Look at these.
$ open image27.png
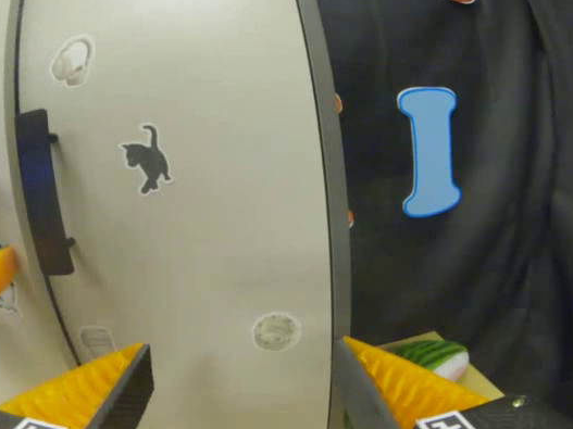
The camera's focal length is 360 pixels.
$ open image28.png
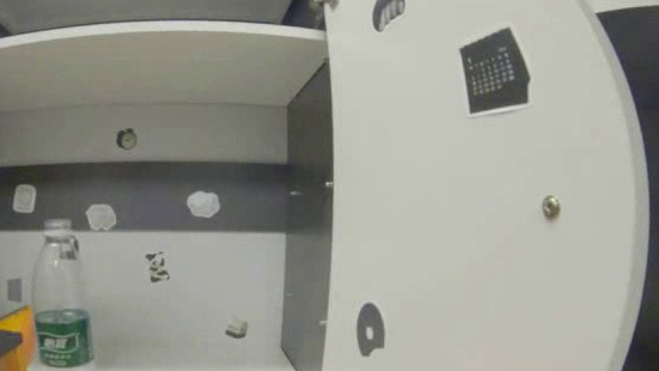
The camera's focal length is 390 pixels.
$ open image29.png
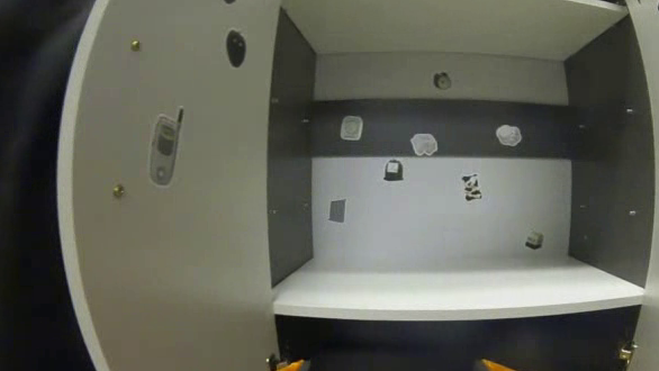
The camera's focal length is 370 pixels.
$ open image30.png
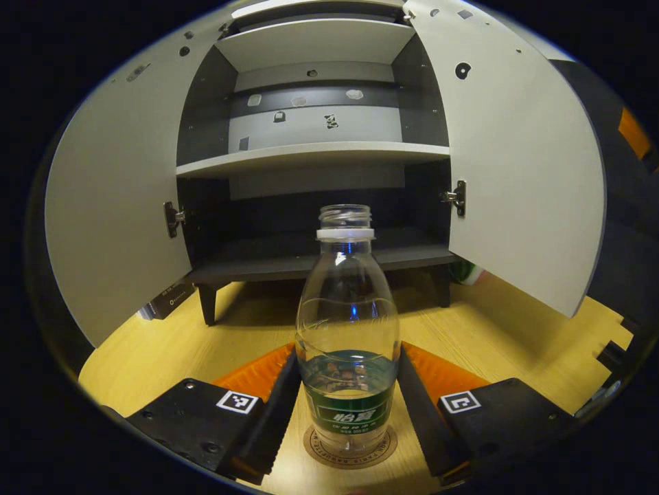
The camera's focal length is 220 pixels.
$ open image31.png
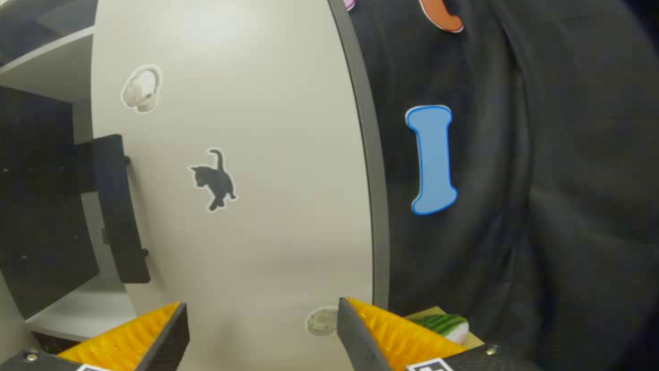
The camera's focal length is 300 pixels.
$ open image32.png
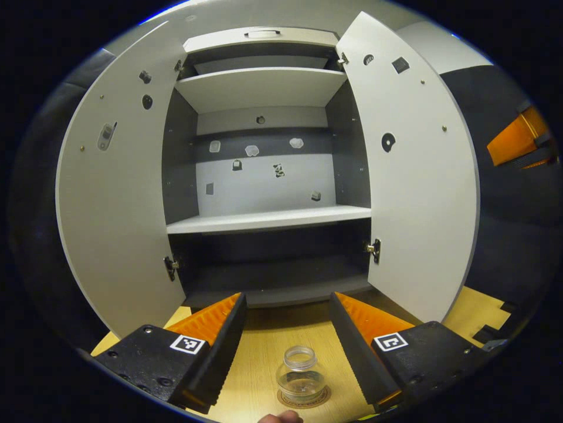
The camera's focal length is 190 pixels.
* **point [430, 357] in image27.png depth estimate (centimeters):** 50
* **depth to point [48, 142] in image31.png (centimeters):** 34
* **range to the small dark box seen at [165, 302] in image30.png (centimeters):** 38
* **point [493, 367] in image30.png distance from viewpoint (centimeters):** 20
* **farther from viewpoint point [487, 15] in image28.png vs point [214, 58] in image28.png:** point [214, 58] in image28.png
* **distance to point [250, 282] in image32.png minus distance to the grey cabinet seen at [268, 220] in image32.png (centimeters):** 10
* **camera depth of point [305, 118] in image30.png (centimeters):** 51
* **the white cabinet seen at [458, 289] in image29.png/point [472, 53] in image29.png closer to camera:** white cabinet seen at [458, 289] in image29.png
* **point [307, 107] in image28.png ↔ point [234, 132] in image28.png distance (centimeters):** 14
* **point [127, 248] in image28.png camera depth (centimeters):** 51
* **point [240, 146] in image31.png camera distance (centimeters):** 24
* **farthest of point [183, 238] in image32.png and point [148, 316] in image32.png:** point [183, 238] in image32.png
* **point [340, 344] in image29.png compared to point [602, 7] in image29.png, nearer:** point [602, 7] in image29.png
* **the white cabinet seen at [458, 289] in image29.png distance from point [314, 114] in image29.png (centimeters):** 44
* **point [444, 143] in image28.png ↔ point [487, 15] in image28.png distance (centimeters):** 9
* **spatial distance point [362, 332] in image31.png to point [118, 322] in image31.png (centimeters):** 36
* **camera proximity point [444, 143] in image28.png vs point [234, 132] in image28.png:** point [444, 143] in image28.png
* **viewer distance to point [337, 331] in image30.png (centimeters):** 10
